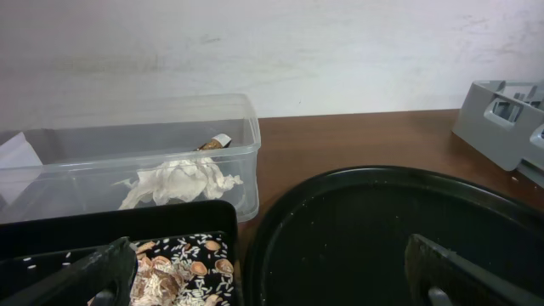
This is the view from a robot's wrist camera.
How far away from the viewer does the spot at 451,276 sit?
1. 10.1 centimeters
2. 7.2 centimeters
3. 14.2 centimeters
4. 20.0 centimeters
2
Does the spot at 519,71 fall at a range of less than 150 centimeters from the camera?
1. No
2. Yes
2
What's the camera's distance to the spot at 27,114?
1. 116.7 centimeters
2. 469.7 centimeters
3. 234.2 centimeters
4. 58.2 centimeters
4
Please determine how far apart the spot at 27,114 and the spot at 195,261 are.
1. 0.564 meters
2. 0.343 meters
1
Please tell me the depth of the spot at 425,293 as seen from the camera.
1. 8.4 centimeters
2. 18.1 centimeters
1
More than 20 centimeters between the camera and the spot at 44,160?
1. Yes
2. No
1
